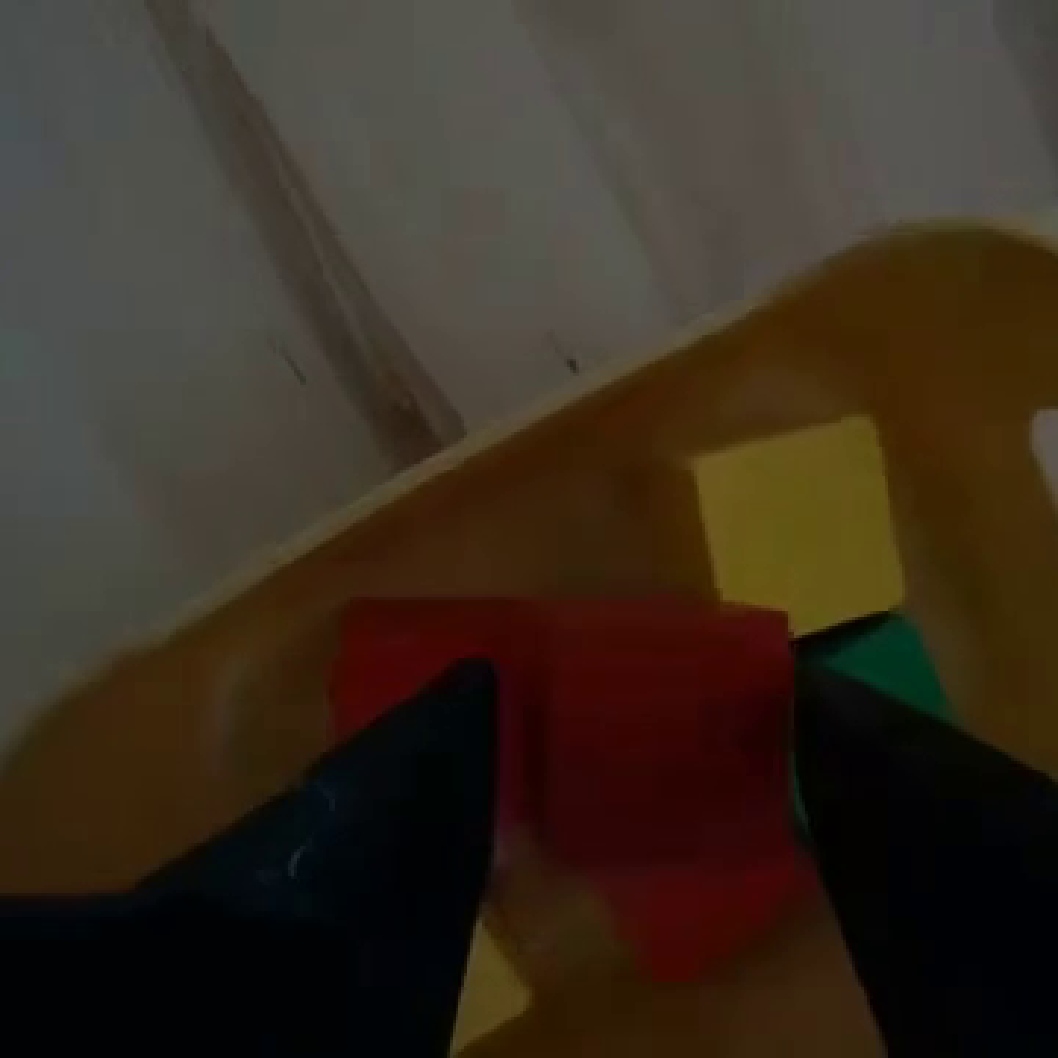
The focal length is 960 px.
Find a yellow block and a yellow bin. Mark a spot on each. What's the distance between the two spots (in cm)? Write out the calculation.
Yellow block: pixel (800, 515), depth: about 13.9 cm
Yellow bin: pixel (1000, 383), depth: about 13.3 cm
Offset across the image: about 3.2 cm
Depth offset = 13.9 - 13.3 = 0.6 cm
Straight-line distance = sqrt(offset across the image^2 + depth offset^2) = sqrt(3.2^2 + 0.6^2) = 3.3 cm
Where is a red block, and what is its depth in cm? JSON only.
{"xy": [630, 780], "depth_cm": 9.8}
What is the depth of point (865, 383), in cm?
15.3
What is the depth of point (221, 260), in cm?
14.9
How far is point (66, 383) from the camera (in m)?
0.15
